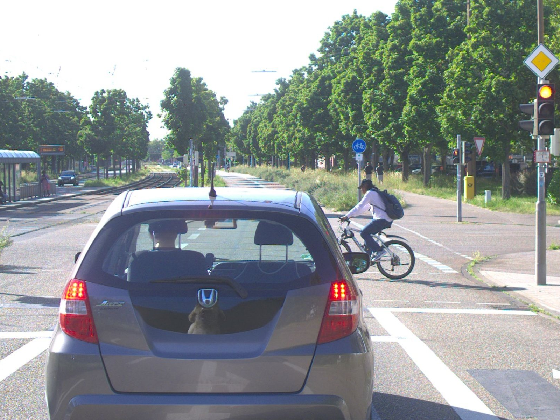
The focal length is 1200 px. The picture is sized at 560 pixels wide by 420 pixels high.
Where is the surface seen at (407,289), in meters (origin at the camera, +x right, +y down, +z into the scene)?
(1.96, 1.22, 18.48)

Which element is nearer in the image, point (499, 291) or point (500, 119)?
point (499, 291)

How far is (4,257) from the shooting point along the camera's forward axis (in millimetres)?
22922

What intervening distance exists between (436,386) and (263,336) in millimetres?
3977

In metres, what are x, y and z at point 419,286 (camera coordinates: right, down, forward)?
(2.24, 1.21, 19.23)

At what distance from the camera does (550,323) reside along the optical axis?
46.5ft

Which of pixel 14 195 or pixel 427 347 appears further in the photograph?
pixel 14 195

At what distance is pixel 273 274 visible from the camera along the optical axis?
281 inches

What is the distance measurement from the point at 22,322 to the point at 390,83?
64.2 metres

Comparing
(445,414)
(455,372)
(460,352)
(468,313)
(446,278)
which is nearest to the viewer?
(445,414)

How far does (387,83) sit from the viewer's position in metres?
77.4

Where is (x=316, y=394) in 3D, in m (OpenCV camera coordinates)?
(0.18, 0.87, 5.73)

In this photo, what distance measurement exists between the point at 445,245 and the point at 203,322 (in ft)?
82.1

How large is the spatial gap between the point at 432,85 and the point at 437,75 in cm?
76

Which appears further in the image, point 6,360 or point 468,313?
point 468,313

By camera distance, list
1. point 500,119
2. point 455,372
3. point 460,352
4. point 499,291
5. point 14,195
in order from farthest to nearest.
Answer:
1. point 14,195
2. point 500,119
3. point 499,291
4. point 460,352
5. point 455,372

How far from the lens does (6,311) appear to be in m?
14.7

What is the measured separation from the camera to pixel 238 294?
7292mm

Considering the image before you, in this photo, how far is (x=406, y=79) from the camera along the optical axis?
7512 centimetres

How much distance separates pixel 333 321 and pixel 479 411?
3030mm

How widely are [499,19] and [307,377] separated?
49959mm

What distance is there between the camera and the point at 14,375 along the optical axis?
9.72 meters

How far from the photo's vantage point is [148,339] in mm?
5725
